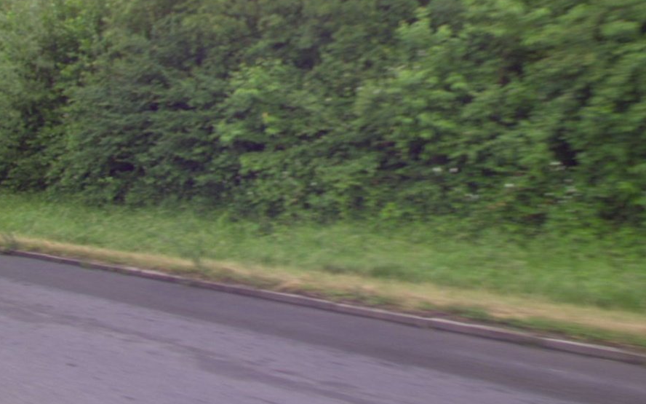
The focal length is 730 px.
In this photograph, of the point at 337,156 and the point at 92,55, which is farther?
the point at 92,55

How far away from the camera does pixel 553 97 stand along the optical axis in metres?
10.6

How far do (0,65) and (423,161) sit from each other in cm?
1210

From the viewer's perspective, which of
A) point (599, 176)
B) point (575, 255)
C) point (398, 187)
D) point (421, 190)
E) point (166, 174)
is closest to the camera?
point (575, 255)

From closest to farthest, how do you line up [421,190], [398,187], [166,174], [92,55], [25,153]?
[421,190] → [398,187] → [166,174] → [92,55] → [25,153]

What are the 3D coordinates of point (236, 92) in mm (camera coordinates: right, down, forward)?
(-1673, -2042, 13678)

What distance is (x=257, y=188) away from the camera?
13.0 metres

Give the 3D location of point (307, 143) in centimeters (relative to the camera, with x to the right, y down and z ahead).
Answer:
(-29, -98, 1240)

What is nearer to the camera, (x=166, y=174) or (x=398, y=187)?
(x=398, y=187)

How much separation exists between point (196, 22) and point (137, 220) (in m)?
3.98

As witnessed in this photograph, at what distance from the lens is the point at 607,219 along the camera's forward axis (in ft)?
32.7

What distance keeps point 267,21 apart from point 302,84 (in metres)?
2.00

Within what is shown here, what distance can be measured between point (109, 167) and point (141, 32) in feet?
9.87

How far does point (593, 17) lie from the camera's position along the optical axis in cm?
1049

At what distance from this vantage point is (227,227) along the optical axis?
42.7 ft

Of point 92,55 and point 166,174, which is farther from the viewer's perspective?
point 92,55

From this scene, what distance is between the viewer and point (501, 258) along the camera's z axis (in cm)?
971

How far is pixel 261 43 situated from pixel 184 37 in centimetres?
155

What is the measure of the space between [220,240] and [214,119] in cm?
252

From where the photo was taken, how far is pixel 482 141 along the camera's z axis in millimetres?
10864

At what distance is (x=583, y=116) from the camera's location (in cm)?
1031

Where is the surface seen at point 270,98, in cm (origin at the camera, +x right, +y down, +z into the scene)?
(-93, -175, 1255)

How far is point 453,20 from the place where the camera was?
12.9 meters
